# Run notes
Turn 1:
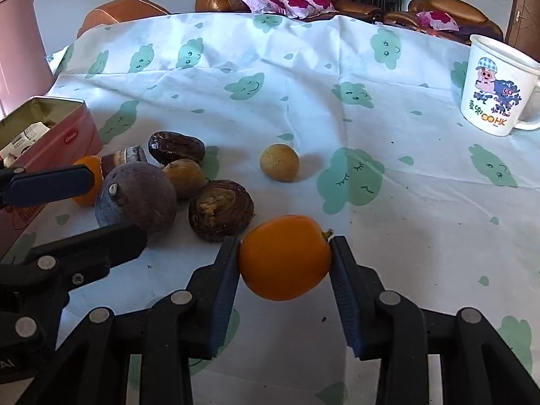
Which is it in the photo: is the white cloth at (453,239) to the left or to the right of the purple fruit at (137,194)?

right

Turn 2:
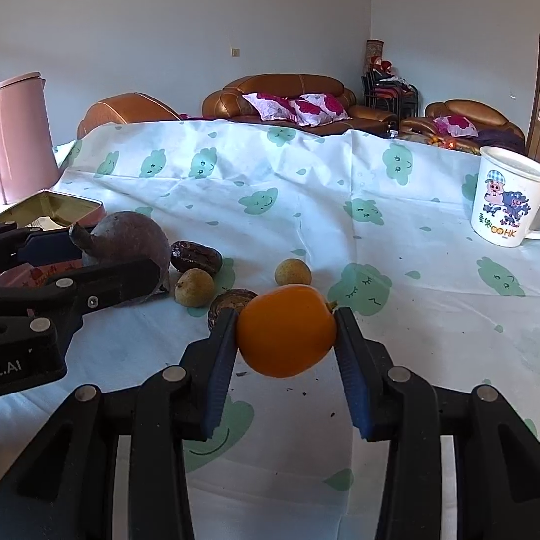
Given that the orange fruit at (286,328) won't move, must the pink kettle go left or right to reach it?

right

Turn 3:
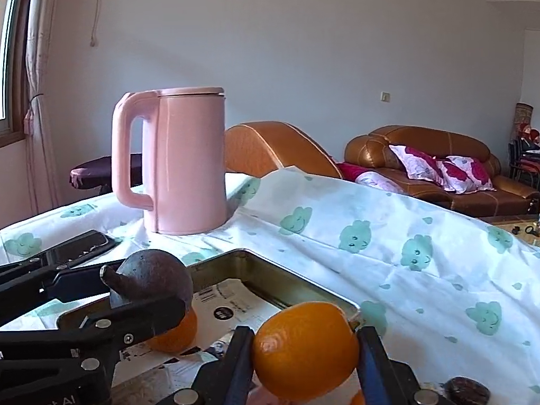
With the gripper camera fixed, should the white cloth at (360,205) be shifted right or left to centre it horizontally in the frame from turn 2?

left

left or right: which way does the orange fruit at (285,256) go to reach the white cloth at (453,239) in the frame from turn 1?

right

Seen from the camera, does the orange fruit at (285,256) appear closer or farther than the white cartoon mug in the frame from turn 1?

closer

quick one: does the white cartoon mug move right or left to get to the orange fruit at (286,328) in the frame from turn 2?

left

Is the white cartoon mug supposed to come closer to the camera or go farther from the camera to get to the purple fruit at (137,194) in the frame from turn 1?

closer

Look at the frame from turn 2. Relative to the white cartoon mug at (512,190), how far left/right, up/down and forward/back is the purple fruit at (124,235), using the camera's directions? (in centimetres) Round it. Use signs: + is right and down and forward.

(-32, +5, -13)

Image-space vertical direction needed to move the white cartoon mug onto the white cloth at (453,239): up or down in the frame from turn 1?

down

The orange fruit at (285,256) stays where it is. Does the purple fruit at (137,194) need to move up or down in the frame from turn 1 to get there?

down

